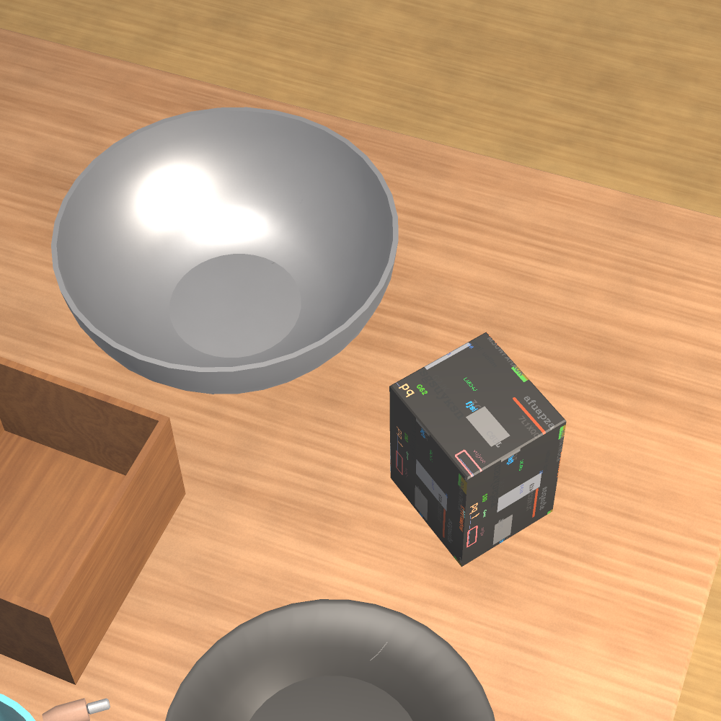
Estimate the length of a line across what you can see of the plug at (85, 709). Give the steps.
True size: about 2.7 cm
Edges: (49, 709), (106, 709)
Apparent size = 106 - 49 = 57 px
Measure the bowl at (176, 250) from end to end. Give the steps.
True size: about 18.8 cm
Edges: (52, 250), (396, 250)
Apparent size = 396 - 52 = 344 px
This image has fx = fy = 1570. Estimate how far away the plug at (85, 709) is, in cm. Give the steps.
Distance from the camera = focal length * true size / apparent size = 1570 * 2.7 / 57 = 74.4 cm
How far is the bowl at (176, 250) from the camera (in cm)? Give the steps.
Distance from the camera = focal length * true size / apparent size = 1570 * 18.8 / 344 = 85.8 cm
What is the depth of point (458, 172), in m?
0.98
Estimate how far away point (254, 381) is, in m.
0.82
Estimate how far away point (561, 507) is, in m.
0.84
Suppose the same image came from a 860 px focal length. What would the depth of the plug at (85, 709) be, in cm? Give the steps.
Distance from the camera = focal length * true size / apparent size = 860 * 2.7 / 57 = 40.7 cm
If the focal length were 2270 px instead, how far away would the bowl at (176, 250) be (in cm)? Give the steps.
Distance from the camera = focal length * true size / apparent size = 2270 * 18.8 / 344 = 124.1 cm
